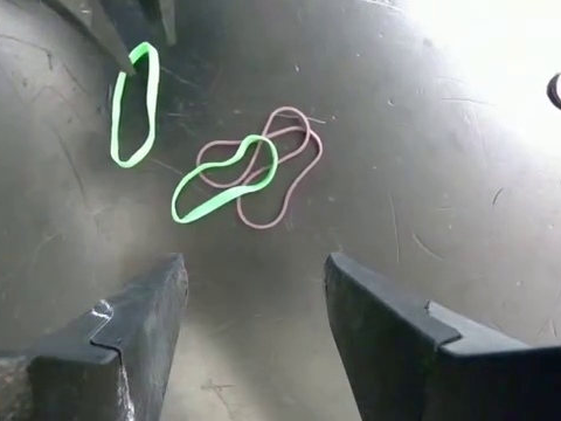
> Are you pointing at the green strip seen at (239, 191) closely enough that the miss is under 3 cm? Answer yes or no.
yes
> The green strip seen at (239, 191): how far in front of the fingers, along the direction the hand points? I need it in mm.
126 mm.
